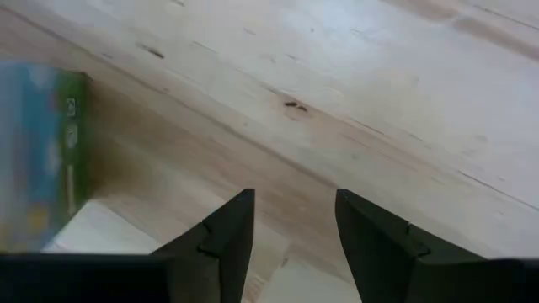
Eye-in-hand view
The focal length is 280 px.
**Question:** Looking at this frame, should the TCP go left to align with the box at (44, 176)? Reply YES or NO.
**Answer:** YES

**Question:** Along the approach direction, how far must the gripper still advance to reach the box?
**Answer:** about 1.5 cm

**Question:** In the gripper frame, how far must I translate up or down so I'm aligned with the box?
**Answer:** 0.3 cm up

